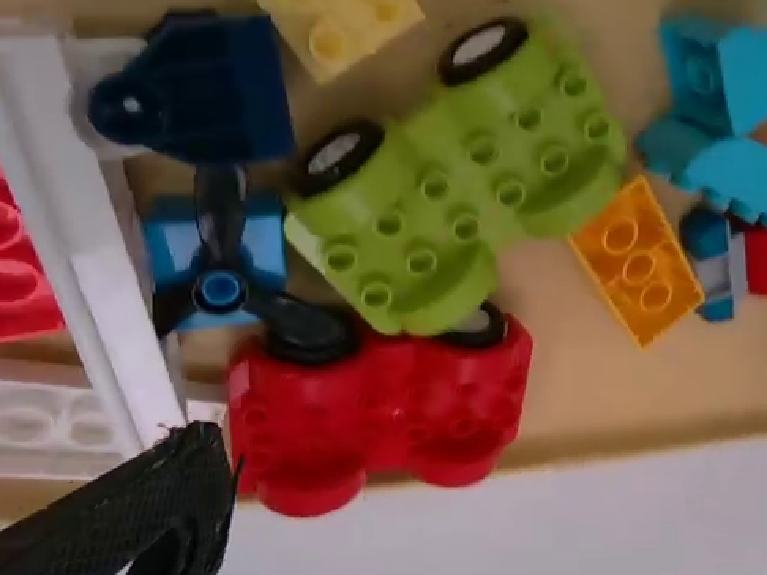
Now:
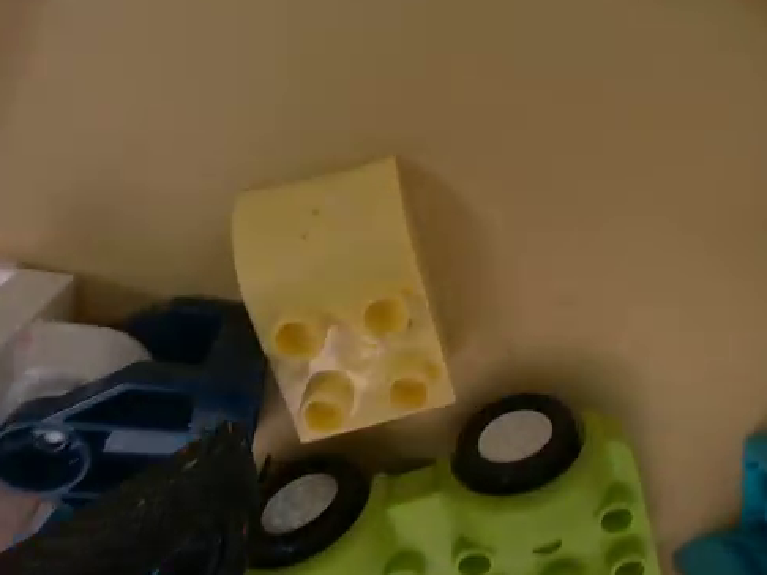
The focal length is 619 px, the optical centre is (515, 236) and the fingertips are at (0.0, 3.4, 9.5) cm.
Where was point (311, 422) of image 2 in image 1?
[321, 55]
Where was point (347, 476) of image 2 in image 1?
[365, 130]
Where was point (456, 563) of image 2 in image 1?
[469, 155]
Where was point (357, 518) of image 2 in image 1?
[382, 143]
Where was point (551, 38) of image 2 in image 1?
out of view
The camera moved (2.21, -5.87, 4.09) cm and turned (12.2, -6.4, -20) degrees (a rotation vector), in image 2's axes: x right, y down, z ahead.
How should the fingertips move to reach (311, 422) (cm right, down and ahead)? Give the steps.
Same point in image 1: (321, 55)
Lens distortion: small
With the camera's turn undone = (321, 55) rotated by (-12.2, 6.4, 20) degrees = (447, 152)
Shift in y = 152 - 422 = -270 px
Pixels from centre = 152 - 236 = -84 px
Depth = (focal length * move down - pixels from centre * move ahead) / shift = (619 * (-5.87) - (-84) * 4.09) / (-270) = (-3633.53 - (-343.56)) / (-270) = -3289.97 / (-270) = 12.2 cm
Right of the camera = (x - centre x) * depth / focal length = (311 - 515) * 12.2 / 619 = -4.0 cm
Down from the camera = (y - centre y) * depth / focal length = (422 - 236) * 12.2 / 619 = 3.7 cm
Offset = (right, down, depth) - fingertips = (-4.0, 3.7, 12.2) - (0.0, 3.4, 9.5) = (-4.0, 0.3, 2.7) cm
Would closing now pinch that exact spot? no
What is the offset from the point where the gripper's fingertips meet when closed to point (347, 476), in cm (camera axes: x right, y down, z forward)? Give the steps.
Same point in image 1: (365, 130)
Lens distortion: small
With the camera's turn undone = (365, 130) rotated by (-12.2, 6.4, 20) degrees = (459, 230)
Shift in y = 230 - 476 = -246 px
Pixels from centre = 230 - 236 = -6 px
Depth = (focal length * move down - pixels from centre * move ahead) / shift = (619 * (-5.87) - (-6) * 4.09) / (-246) = (-3633.53 - (-24.54)) / (-246) = -3608.99 / (-246) = 14.7 cm
Right of the camera = (x - centre x) * depth / focal length = (347 - 515) * 14.7 / 619 = -4.0 cm
Down from the camera = (y - centre y) * depth / focal length = (476 - 236) * 14.7 / 619 = 5.7 cm
Offset = (right, down, depth) - fingertips = (-4.0, 5.7, 14.7) - (0.0, 3.4, 9.5) = (-4.0, 2.3, 5.2) cm
Would closing now pinch that exact spot? no
